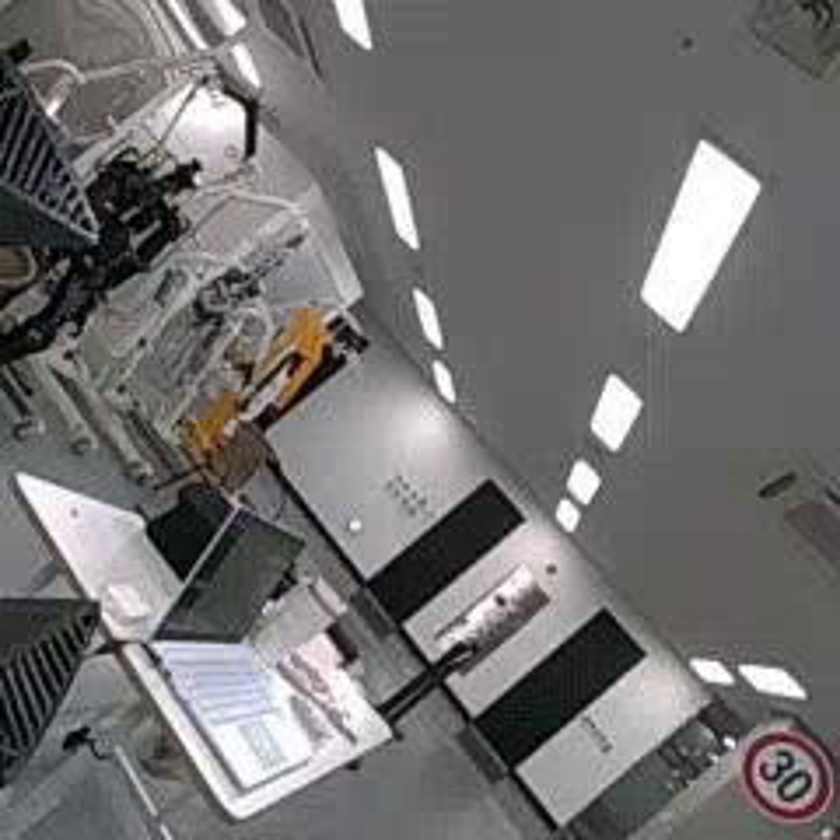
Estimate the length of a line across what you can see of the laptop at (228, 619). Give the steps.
Physical span: about 34.2 cm
Edges: (223, 527), (237, 782)
Span in pixels = sqrt((237 - 223)^2 + (782 - 527)^2) = 255 px
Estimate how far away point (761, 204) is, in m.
2.648
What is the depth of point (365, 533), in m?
8.643
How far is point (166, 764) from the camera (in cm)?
137.8
